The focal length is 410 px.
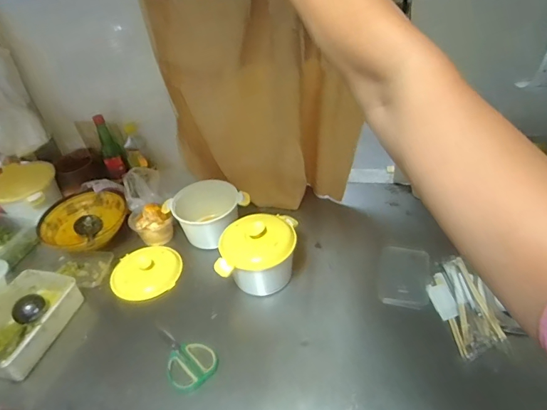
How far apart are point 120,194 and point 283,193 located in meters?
0.496

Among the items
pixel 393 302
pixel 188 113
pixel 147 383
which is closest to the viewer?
pixel 147 383

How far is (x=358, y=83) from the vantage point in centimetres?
30.6

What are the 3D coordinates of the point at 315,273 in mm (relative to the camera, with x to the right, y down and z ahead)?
(115, 185, 1107)

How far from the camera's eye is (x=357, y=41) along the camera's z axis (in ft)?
0.960

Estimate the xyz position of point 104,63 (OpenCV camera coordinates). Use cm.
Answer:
(-51.3, -43.1, 128.9)

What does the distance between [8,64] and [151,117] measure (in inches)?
16.30

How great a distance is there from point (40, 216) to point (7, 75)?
1.361 ft

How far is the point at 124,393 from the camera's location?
0.876 m

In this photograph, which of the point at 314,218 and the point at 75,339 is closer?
the point at 75,339

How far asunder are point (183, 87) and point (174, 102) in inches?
2.36

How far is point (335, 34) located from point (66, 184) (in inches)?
51.06

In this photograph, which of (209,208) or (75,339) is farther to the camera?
(209,208)

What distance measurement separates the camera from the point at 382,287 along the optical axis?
99.2 centimetres

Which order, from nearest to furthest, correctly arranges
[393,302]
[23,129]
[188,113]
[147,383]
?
1. [147,383]
2. [393,302]
3. [188,113]
4. [23,129]

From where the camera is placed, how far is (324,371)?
33.40 inches

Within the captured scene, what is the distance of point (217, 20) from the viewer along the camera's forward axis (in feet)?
3.332

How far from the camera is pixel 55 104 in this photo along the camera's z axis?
136.2 cm

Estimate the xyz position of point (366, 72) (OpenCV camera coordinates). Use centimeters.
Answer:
(6.7, -9.5, 29.4)

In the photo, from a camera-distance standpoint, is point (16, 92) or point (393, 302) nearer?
point (393, 302)

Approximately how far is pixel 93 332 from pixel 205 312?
26.7 centimetres

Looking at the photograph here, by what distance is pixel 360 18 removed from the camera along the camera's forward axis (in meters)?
0.290

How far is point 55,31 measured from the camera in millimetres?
1238
